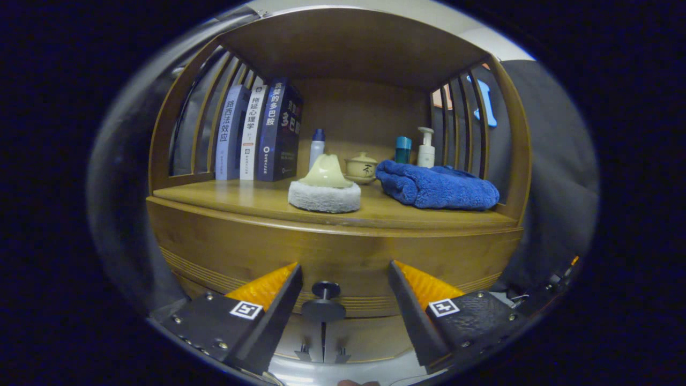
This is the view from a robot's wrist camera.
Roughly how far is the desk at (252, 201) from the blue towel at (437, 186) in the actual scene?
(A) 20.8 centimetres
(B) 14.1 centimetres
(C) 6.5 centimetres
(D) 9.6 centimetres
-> A
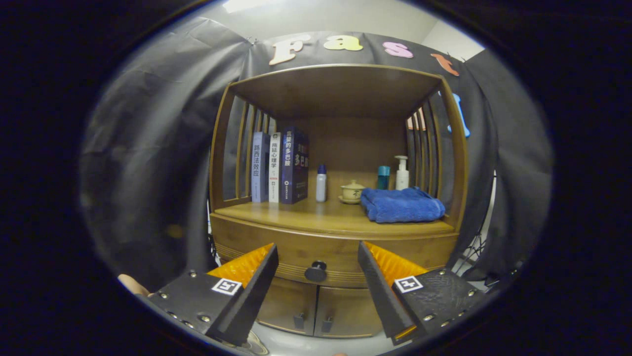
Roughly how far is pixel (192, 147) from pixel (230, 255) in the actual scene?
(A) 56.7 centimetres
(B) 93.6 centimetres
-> A
